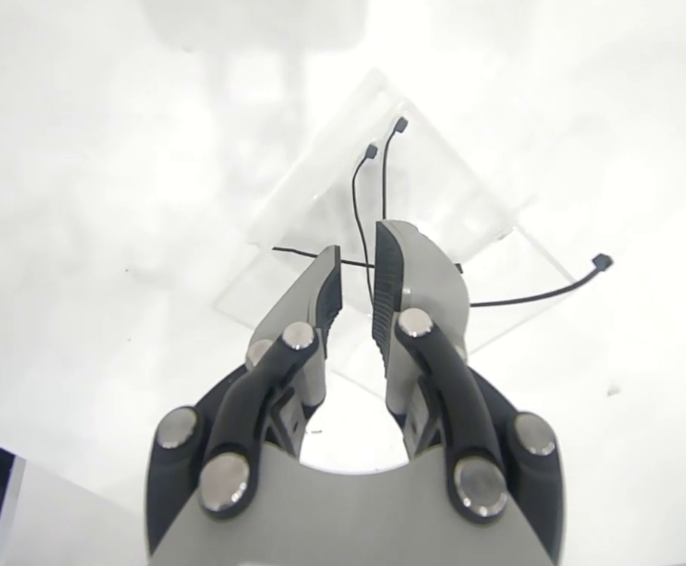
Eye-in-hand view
Relative to the camera, the surface at (635, 68) sits at a depth of 109 millimetres.
The vector from the surface at (589, 114) to the surface at (635, 68) has a length of 19 millimetres.
Measured from the camera, the surface at (38, 86) is 113 millimetres away.
Out of the surface at (589, 114) and the surface at (132, 201), the one further from the camera is the surface at (132, 201).
